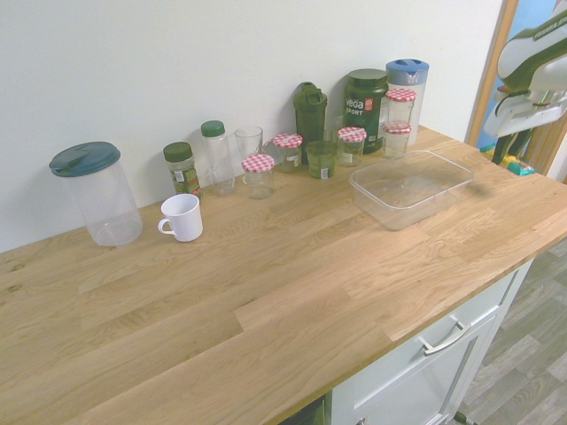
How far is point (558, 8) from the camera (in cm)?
62.3
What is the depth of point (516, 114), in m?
0.727
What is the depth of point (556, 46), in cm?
50.4
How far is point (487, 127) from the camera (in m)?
0.753
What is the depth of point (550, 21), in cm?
52.3
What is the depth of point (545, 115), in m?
0.759
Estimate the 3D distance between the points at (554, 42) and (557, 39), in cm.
0.7
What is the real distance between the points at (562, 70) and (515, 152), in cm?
29.4
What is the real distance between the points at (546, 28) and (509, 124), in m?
0.243
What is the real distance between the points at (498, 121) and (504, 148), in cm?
10.7
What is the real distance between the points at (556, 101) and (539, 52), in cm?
22.6
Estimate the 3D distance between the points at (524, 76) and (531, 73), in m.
0.010
